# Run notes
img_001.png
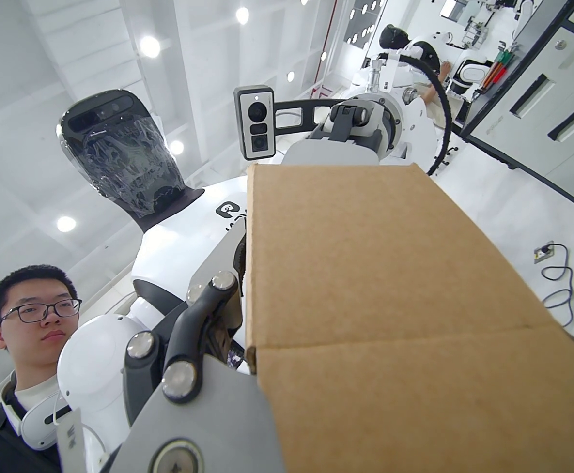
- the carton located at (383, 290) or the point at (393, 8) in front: The carton located at (383, 290)
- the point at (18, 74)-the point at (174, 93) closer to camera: The point at (18, 74)
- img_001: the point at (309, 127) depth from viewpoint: 26.3 centimetres
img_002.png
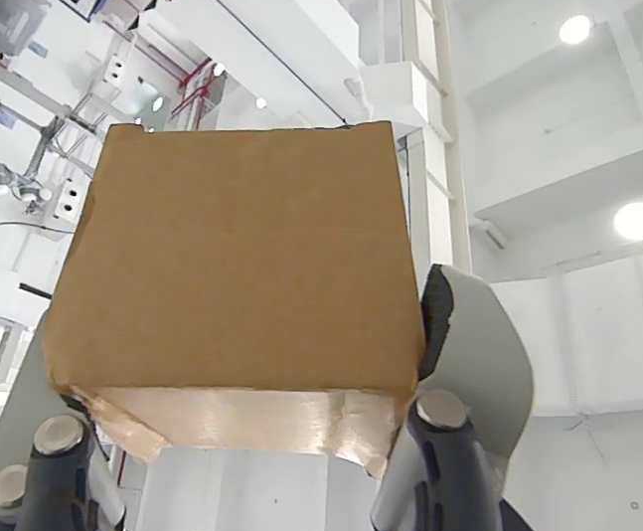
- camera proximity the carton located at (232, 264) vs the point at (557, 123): The carton located at (232, 264)
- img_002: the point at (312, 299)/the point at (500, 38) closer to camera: The point at (312, 299)
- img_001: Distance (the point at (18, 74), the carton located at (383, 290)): 455.1 centimetres
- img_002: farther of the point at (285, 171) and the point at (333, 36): The point at (333, 36)
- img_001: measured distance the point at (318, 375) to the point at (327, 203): 5.9 centimetres
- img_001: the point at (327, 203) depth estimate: 9.2 centimetres
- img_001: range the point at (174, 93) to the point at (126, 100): 466.3 centimetres
